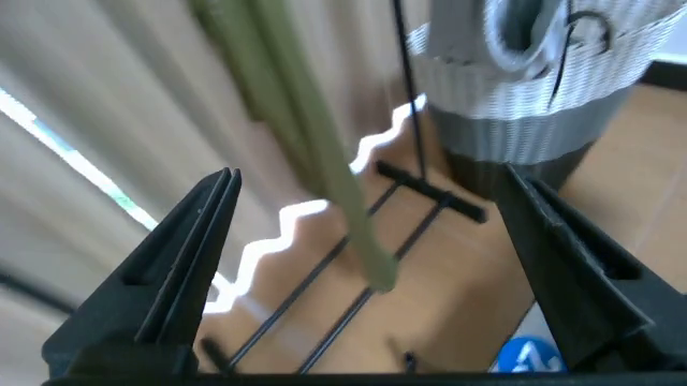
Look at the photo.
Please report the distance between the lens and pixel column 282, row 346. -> 84.9cm.
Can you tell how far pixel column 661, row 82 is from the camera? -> 105.8cm.
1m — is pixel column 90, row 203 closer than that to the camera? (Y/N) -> Y.
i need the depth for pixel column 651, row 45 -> 59.3cm.
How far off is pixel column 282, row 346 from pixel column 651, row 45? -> 95.4cm.
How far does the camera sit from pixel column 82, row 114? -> 56.4cm.
